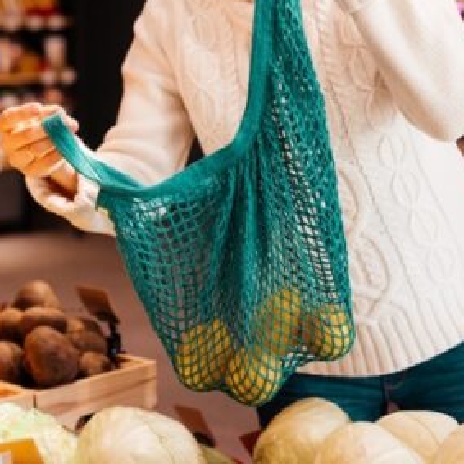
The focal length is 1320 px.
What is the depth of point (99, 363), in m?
2.533
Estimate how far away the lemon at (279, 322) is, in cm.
174.8
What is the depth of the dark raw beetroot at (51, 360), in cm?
246.5
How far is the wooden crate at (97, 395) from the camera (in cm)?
248.0
